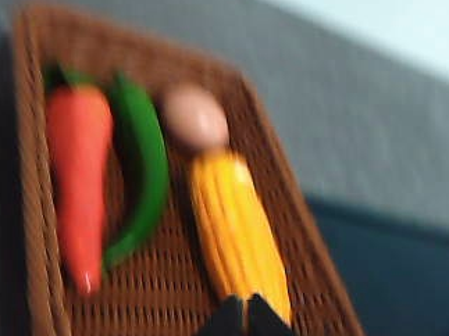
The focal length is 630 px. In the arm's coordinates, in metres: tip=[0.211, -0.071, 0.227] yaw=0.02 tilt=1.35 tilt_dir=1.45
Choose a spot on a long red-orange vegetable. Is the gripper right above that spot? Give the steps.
Long red-orange vegetable: pixel (78, 181)
Going straight down, the gripper lands: below the image
Gap right in the image: about -0.019 m
Gap up in the image: about 0.207 m
Image right, in the arm's axes = (cos(yaw), sin(yaw)) = (cos(0.02), sin(0.02)) = (1.000, 0.020)
Image up, in the arm's axes = (-sin(yaw), cos(yaw)) = (-0.020, 1.000)
Move = gap right * image right + gap up * image up = -0.019 * (1.000, 0.020) + 0.207 * (-0.020, 1.000) = (-0.023, 0.207) m
Goal = tip + move = (0.211, -0.071) + (-0.023, 0.207) = (0.188, 0.136) m
Distance to move = sqrt((-0.023)^2 + 0.207^2) = 0.208 m
Lined up (within 0.02 m)? 0.208 >= 0.02, so no
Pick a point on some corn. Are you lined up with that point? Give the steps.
Corn: pixel (238, 224)
Going straight down, the gripper lands: below the image
Gap right in the image: about 0.081 m
Gap up in the image: about 0.217 m
Image right, in the arm's axes = (cos(yaw), sin(yaw)) = (cos(0.02), sin(0.02)) = (1.000, 0.020)
Image up, in the arm's axes = (-sin(yaw), cos(yaw)) = (-0.020, 1.000)
Move = gap right * image right + gap up * image up = 0.081 * (1.000, 0.020) + 0.217 * (-0.020, 1.000) = (0.077, 0.219) m
Goal = tip + move = (0.211, -0.071) + (0.077, 0.219) = (0.288, 0.148) m
Distance to move = sqrt(0.077^2 + 0.219^2) = 0.232 m
Lined up (within 0.02 m)? 0.232 >= 0.02, so no
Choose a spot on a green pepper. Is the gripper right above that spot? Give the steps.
Green pepper: pixel (141, 167)
Going straight down, the gripper lands: below the image
Gap right in the image: about 0.017 m
Gap up in the image: about 0.252 m
Image right, in the arm's axes = (cos(yaw), sin(yaw)) = (cos(0.02), sin(0.02)) = (1.000, 0.020)
Image up, in the arm's axes = (-sin(yaw), cos(yaw)) = (-0.020, 1.000)
Move = gap right * image right + gap up * image up = 0.017 * (1.000, 0.020) + 0.252 * (-0.020, 1.000) = (0.012, 0.252) m
Goal = tip + move = (0.211, -0.071) + (0.012, 0.252) = (0.223, 0.181) m
Distance to move = sqrt(0.012^2 + 0.252^2) = 0.252 m
Lined up (within 0.02 m)? 0.252 >= 0.02, so no
